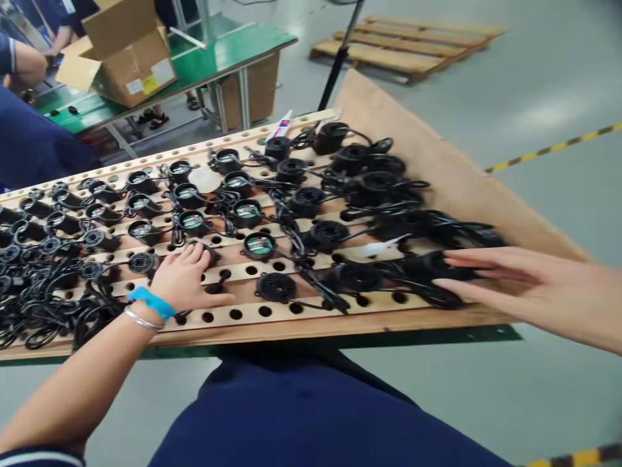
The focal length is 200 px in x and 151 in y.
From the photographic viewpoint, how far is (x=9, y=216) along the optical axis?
266 millimetres

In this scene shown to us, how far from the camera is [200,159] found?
51.6 cm

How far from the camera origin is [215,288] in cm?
37.3

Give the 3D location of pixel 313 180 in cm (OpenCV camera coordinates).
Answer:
(0.4, -15.5, 52.9)

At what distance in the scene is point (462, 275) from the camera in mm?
403

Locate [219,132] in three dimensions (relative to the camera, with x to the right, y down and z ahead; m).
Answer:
(-0.661, -1.112, 1.576)

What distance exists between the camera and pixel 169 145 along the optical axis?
1.508 meters

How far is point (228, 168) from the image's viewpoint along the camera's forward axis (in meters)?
0.483

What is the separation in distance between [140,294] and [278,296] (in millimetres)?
208

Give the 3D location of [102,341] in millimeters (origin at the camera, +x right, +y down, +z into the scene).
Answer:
(-200, 159, 145)

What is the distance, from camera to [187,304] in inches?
9.35

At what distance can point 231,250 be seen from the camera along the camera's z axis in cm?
42.7

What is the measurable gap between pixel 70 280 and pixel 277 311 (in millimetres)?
484

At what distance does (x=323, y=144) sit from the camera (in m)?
0.569

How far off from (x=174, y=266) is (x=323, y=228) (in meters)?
0.267
